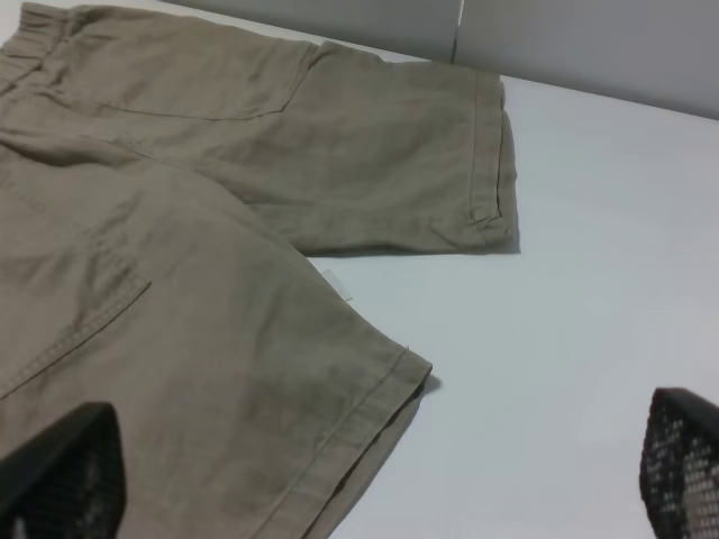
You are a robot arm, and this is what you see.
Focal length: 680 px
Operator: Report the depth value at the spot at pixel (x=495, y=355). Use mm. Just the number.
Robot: 453
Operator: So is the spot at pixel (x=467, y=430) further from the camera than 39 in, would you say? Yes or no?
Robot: no
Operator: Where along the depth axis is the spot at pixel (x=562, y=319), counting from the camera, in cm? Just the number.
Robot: 47.7
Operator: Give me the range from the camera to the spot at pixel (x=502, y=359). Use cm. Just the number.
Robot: 45.1
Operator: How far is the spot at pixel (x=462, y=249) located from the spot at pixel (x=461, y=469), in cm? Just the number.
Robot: 17.5
